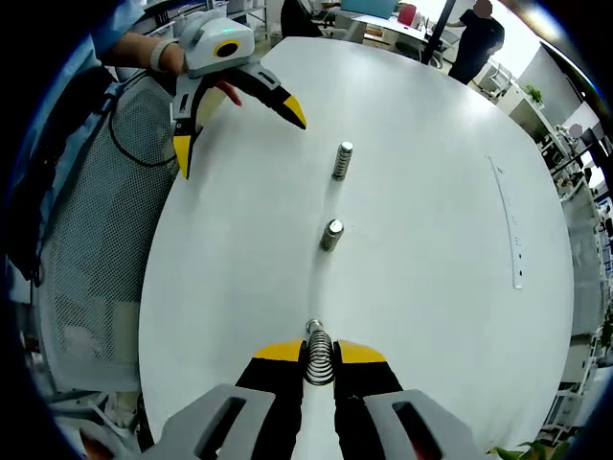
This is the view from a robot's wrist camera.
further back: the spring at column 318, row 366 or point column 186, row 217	point column 186, row 217
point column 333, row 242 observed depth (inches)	7
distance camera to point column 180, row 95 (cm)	14
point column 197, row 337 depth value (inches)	7
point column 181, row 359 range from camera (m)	0.17
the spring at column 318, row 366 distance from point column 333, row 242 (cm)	12
